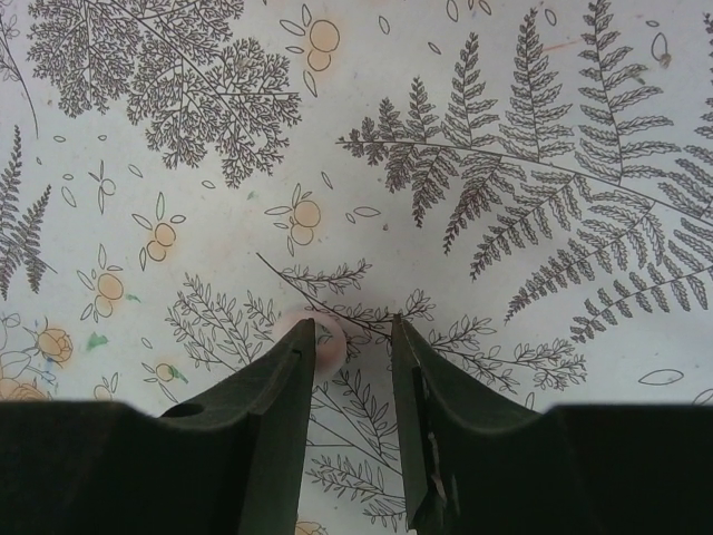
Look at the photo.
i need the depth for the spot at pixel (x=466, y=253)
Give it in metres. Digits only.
0.147
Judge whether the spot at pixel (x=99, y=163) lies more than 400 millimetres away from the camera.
No.
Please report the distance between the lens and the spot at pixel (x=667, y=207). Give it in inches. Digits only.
5.1
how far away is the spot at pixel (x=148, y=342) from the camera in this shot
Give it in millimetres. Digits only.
184
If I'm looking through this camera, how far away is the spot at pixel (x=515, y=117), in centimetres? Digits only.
13.6
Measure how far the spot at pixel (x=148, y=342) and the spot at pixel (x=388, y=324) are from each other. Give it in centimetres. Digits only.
10.3
